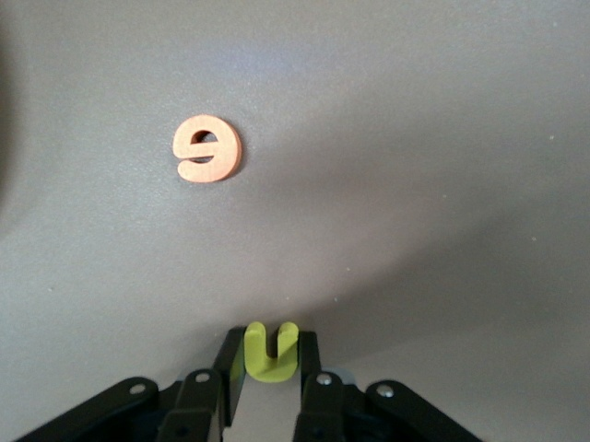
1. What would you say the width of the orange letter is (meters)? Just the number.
0.027
